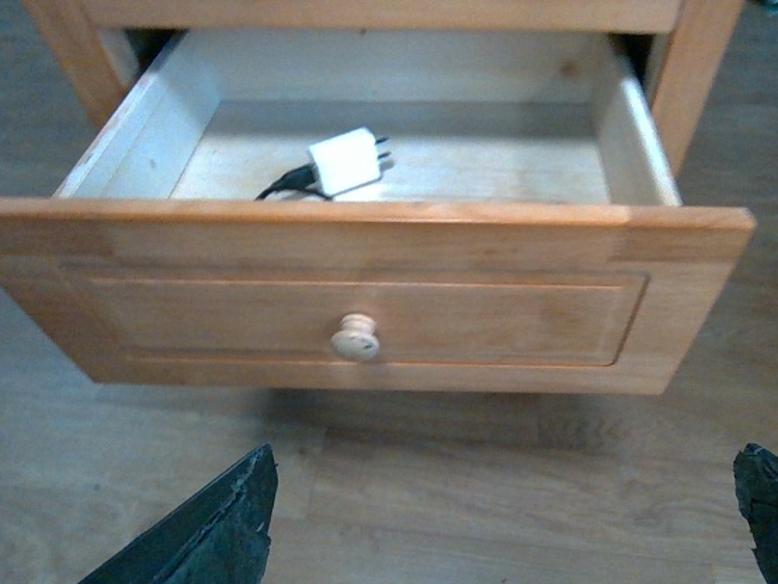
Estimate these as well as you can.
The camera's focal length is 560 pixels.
* **jaw tip to the charger at (x=347, y=160) distance:** 35.9 cm.
* **forward distance from the fingertips along the approach axis to the drawer at (x=525, y=254):** 16.9 cm.
* **fingertip-to-drawer at (x=525, y=254) lateral offset:** 2.7 cm to the right.
